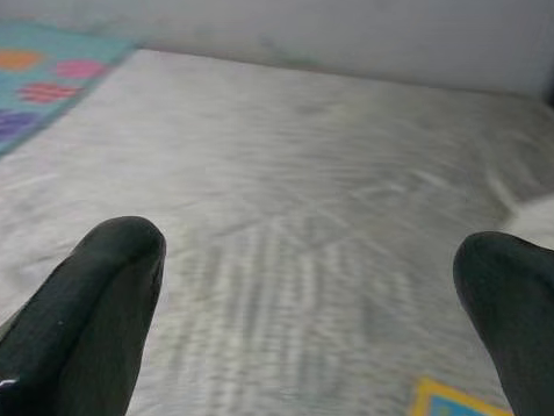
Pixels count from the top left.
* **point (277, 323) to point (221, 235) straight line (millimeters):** 192
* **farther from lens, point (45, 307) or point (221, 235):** point (221, 235)
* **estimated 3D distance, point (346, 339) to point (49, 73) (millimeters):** 1019
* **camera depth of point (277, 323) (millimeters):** 592
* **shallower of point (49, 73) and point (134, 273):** point (134, 273)
